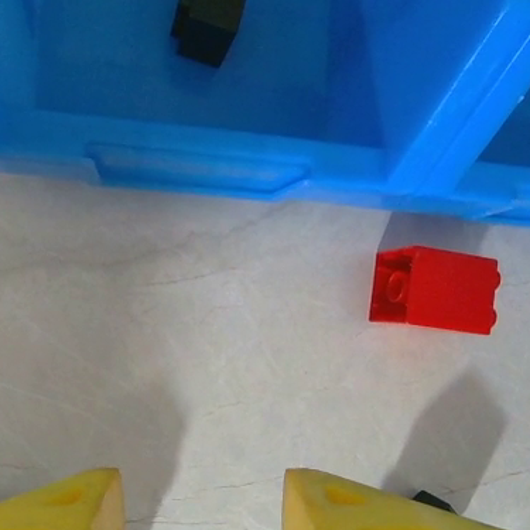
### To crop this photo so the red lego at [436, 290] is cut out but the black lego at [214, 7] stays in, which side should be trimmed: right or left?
right

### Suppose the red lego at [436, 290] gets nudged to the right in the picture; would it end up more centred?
no

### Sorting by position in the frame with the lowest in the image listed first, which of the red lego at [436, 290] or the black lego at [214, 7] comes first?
the red lego

